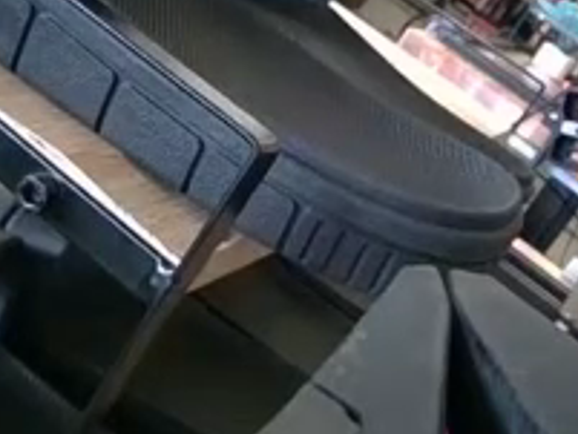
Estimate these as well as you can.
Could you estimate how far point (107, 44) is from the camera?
308 millimetres from the camera.
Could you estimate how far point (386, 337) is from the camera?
85 millimetres from the camera.
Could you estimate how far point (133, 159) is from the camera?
318 millimetres from the camera.
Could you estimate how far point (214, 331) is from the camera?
421 millimetres from the camera.
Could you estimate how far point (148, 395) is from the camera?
368 millimetres from the camera.
